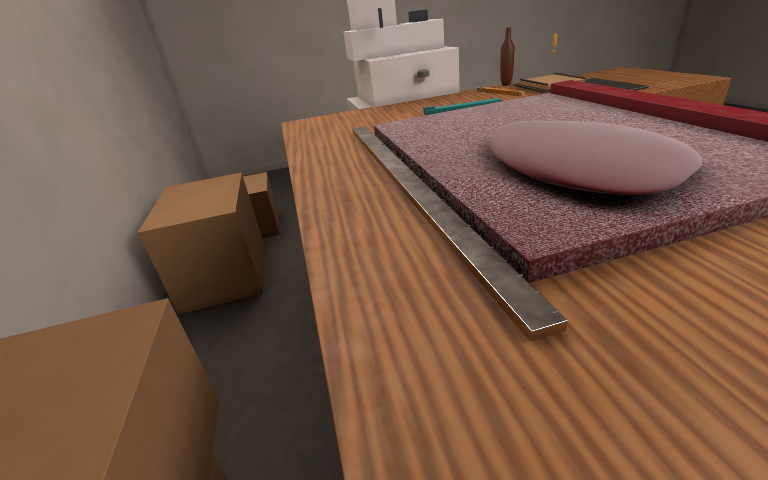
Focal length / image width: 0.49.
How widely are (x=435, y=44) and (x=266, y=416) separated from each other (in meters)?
1.85

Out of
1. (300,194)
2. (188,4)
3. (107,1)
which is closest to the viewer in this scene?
(300,194)

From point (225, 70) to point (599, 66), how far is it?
357.7 centimetres

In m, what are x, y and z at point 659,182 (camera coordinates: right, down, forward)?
(0.484, -0.101, 0.683)

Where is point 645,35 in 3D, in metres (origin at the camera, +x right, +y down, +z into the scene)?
(2.637, -2.063, 3.918)

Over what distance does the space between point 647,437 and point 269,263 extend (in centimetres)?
197.9

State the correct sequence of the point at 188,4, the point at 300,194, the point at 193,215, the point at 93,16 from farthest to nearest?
1. the point at 188,4
2. the point at 93,16
3. the point at 193,215
4. the point at 300,194

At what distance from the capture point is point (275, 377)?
4.745ft

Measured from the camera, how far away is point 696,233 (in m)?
0.67

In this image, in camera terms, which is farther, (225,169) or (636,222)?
(225,169)

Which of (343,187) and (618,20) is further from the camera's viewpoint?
(618,20)

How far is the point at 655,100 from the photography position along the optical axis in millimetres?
1156

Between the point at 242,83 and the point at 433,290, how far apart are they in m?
3.14

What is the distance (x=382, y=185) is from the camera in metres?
1.05

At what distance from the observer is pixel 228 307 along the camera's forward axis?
185.0 centimetres

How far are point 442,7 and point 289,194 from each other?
206.0 cm

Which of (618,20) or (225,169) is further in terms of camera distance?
(618,20)

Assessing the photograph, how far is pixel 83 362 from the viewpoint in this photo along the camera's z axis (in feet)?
2.00

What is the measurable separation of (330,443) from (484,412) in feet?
3.01

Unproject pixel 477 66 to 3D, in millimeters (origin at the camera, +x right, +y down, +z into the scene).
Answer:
(870, -1615, 3616)

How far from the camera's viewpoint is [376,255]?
2.447ft

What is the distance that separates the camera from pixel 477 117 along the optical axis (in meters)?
1.37

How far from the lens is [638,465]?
14.57 inches
